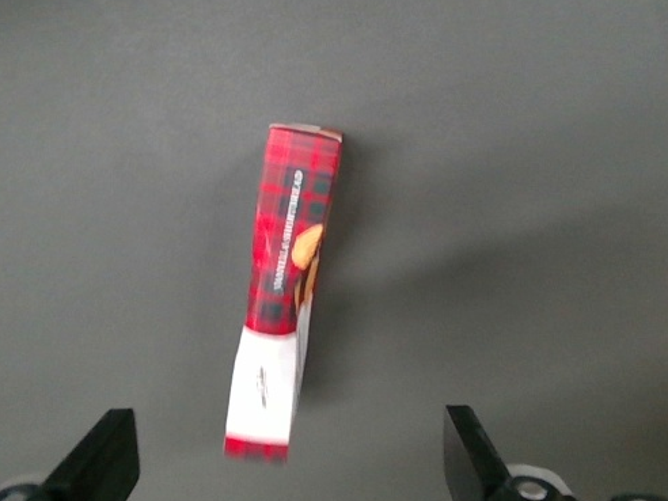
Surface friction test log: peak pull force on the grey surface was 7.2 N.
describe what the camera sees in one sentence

A red plaid and white box with a picture of food on it lies on a plain grey surface, with two black gripper fingers at the bottom of the frame.

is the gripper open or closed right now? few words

It's open

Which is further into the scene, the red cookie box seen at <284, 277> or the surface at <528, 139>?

surface at <528, 139>

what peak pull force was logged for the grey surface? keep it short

7.2 N

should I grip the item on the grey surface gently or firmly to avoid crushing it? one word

Gently

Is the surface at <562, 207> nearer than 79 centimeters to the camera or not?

Yes.

